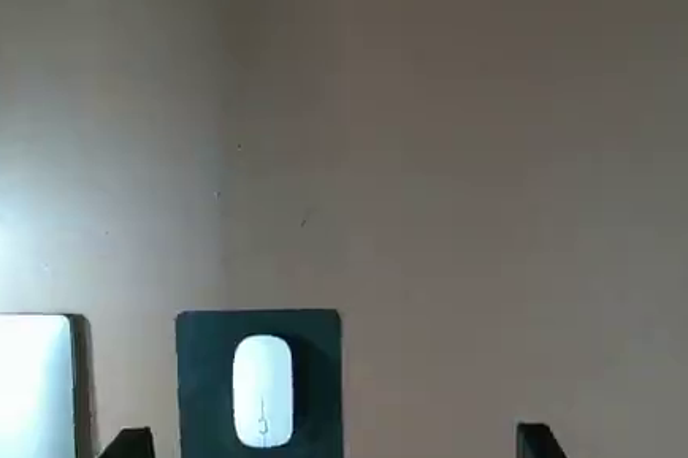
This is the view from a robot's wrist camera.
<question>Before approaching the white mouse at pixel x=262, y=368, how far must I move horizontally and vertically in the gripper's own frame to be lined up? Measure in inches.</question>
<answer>Go 3.9 in left and 5.6 in down.</answer>
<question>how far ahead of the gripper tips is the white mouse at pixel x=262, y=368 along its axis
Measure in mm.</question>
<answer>412 mm.</answer>
